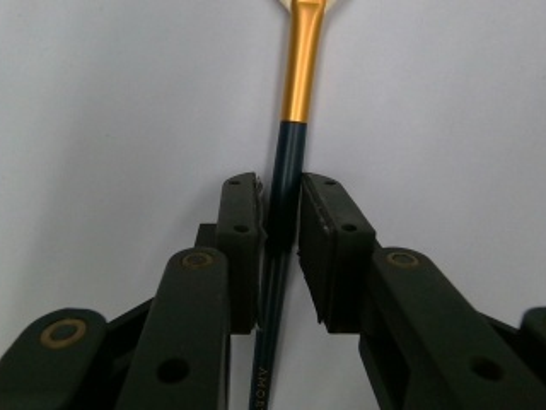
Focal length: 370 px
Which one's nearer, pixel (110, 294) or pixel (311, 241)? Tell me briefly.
Closer: pixel (311, 241)

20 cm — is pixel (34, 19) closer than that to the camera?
Yes.

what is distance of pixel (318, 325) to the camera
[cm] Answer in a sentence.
The depth is 11 cm.

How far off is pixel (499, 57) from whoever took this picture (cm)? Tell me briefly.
Estimated at 11 cm.

